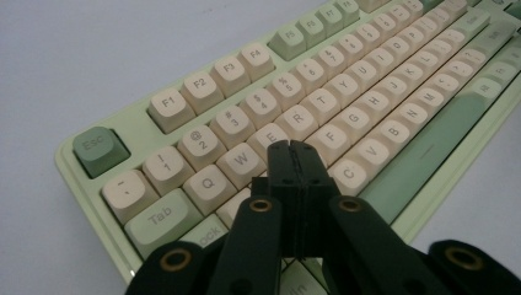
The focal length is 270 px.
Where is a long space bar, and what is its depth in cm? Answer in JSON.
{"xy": [391, 189], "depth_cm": 12.2}
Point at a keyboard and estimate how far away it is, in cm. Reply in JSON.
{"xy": [380, 80], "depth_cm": 16.6}
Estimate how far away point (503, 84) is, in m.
0.163
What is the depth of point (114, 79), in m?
0.190
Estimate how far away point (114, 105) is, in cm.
17.8
